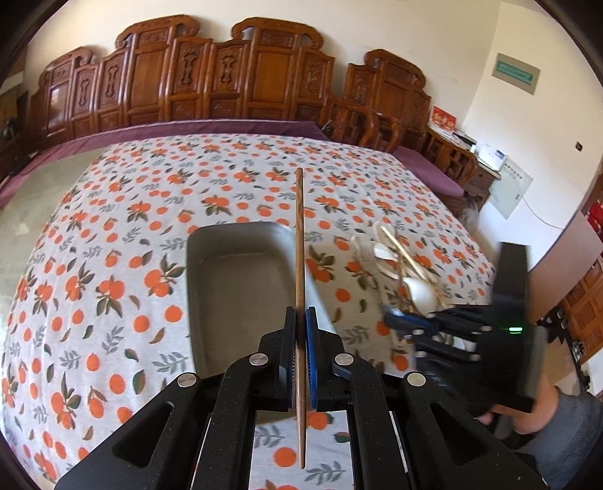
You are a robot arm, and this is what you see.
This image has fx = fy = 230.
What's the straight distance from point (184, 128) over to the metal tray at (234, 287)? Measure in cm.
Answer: About 99.8 centimeters.
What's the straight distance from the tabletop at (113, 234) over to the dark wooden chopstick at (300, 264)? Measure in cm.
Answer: About 31.4 centimeters.
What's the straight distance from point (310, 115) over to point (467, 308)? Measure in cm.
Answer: About 131.7 centimeters.
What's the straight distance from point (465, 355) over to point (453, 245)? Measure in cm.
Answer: About 39.0 centimeters.
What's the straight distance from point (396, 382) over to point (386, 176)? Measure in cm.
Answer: About 63.7 centimeters.
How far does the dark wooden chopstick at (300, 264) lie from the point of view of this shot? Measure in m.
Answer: Around 0.147 meters.
